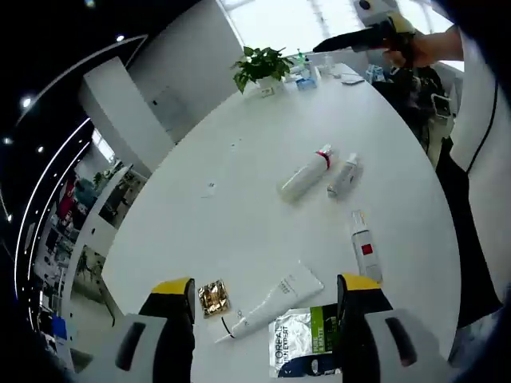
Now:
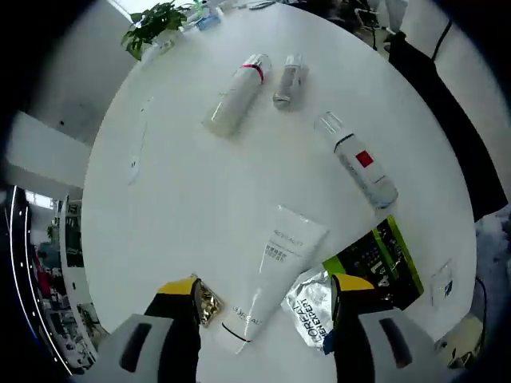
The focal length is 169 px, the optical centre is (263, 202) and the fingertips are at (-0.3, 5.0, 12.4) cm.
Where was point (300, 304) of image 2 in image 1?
[282, 329]
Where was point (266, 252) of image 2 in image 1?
[278, 285]
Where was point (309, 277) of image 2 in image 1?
[297, 313]
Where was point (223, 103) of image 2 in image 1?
[293, 179]
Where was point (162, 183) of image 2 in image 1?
[229, 212]
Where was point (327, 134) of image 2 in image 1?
[353, 225]
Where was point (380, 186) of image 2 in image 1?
[371, 270]
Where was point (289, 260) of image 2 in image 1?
[290, 296]
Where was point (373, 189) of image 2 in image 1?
[364, 271]
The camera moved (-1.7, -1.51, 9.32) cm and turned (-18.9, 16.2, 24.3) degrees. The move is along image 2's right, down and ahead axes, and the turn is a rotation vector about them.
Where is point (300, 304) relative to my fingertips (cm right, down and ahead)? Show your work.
Match in image 1: (282, 329)
Lens distortion: too large to triangulate
Depth ≈ 16.3 cm
Right of the camera ≈ 4.2 cm
Down from the camera ≈ 11.6 cm
Offset = (right, down, depth) − fingertips = (4.2, 11.6, 16.3) − (-0.3, 5.0, 12.4) = (4.5, 6.6, 3.9) cm
Between the fingers? no
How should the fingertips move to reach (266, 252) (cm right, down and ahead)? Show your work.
Match in image 1: (278, 285)
Lens distortion: too large to triangulate
Depth ≈ 18.6 cm
Right of the camera ≈ 0.3 cm
Down from the camera ≈ 5.7 cm
Offset = (right, down, depth) − fingertips = (0.3, 5.7, 18.6) − (-0.3, 5.0, 12.4) = (0.6, 0.7, 6.2) cm
Between the fingers? no
